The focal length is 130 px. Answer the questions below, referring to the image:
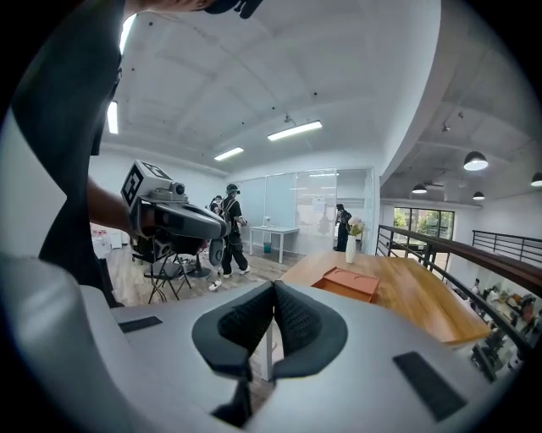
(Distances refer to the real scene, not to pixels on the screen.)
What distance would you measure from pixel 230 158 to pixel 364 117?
16.043 ft

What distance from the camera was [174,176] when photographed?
3751mm

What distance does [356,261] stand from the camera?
0.901m

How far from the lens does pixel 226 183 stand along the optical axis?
523.3 cm

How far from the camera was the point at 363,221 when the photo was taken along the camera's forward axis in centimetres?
80.9

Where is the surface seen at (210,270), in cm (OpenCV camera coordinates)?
(-116.7, 97.4, 214.2)

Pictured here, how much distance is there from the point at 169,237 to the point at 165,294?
6.411 feet

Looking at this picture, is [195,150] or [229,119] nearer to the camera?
[229,119]

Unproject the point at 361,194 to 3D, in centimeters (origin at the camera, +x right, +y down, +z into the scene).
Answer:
(267.9, -70.6, 340.5)

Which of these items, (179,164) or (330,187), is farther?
(179,164)

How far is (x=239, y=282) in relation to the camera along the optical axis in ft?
6.116

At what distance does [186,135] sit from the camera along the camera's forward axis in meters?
3.332

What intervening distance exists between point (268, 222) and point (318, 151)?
2.486 meters

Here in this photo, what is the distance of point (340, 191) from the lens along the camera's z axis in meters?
3.679

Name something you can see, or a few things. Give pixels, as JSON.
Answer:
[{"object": "glass wall", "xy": [280, 200]}]

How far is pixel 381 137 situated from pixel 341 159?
1.164m

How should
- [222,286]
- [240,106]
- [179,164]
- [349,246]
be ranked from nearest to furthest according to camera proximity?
1. [349,246]
2. [222,286]
3. [240,106]
4. [179,164]

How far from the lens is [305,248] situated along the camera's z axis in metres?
3.447
